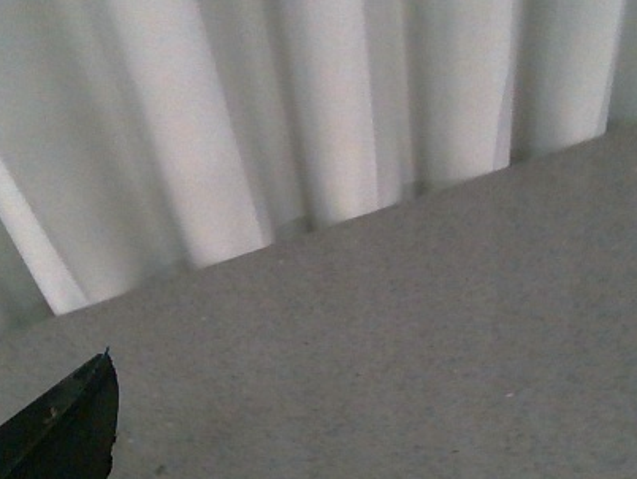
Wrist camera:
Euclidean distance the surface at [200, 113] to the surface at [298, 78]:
10.5 centimeters
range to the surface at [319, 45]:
59.9 centimeters
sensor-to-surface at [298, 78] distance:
62.3 centimeters
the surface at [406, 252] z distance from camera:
67.9 centimeters
